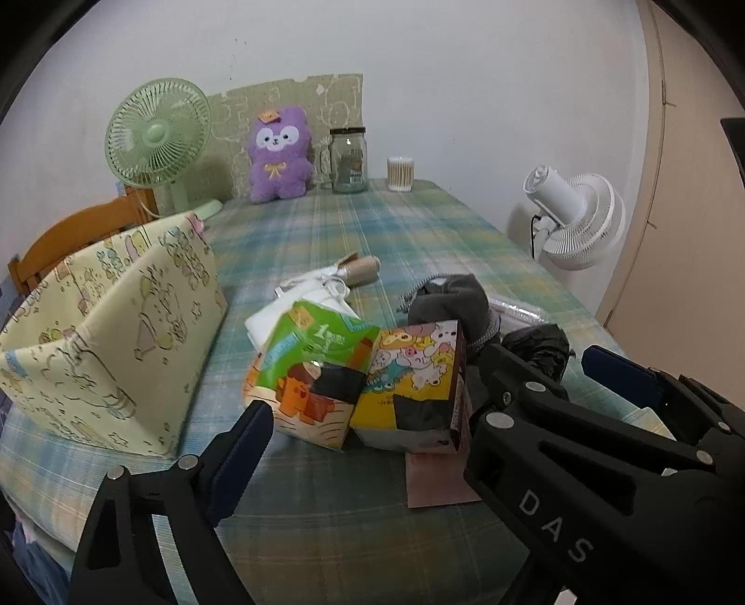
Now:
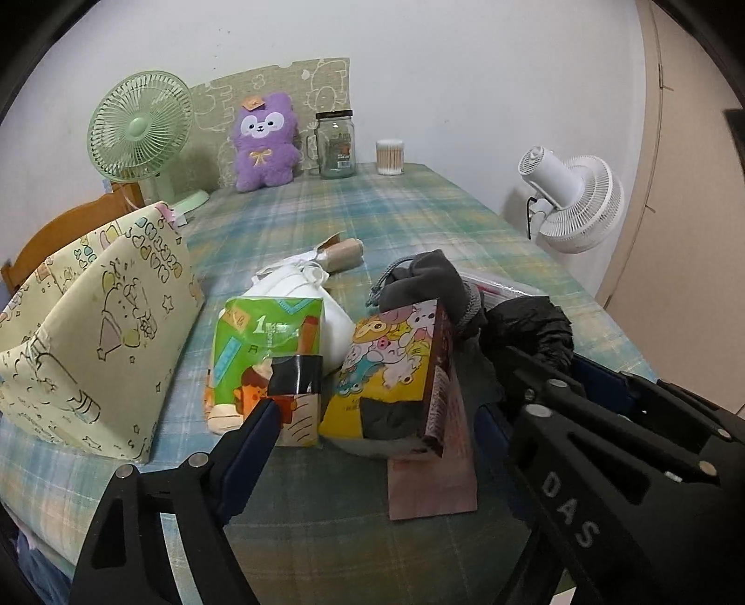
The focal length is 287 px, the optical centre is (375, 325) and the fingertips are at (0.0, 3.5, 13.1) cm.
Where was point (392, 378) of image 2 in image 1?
[419, 381]
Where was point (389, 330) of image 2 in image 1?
[415, 342]
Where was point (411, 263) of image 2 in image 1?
[446, 281]
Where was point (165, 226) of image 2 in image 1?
[195, 236]
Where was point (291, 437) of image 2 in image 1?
[320, 436]
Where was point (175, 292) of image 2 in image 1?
[203, 299]
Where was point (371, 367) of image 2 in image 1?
[401, 370]
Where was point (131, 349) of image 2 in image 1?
[164, 351]
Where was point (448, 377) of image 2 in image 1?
[464, 384]
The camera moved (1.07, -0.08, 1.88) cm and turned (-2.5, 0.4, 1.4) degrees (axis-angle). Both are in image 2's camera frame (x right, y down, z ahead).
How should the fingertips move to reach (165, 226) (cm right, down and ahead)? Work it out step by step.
Same point in image 1: (195, 236)
Lens distortion: too large to triangulate
Depth ≈ 15.5 cm
Right of the camera ≈ -14.9 cm
Down from the camera ≈ -7.1 cm
From the fingertips = (right, down, depth) - fingertips = (-14.9, -7.1, 15.5) - (0.0, 3.5, 13.1) = (-14.9, -10.6, 2.4) cm
Would the fingertips close on that exact spot? no
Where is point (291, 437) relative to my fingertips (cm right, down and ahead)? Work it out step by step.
Same point in image 1: (320, 436)
Lens distortion: too large to triangulate
Depth ≈ 11.2 cm
Right of the camera ≈ -3.6 cm
Down from the camera ≈ 4.8 cm
From the fingertips = (right, down, depth) - fingertips = (-3.6, 4.8, 11.2) - (0.0, 3.5, 13.1) = (-3.6, 1.3, -1.9) cm
Would the fingertips close on that exact spot? maybe
